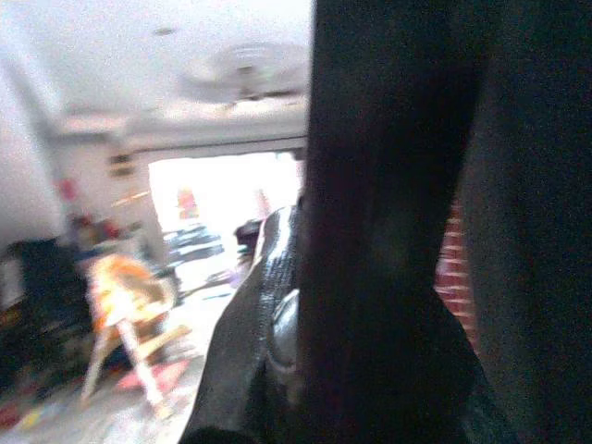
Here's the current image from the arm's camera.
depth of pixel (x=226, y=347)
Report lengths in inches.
approximately 2.4 in
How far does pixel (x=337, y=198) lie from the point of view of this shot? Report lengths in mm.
approximately 55 mm
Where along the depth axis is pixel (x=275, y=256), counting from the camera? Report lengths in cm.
approximately 7.2 cm
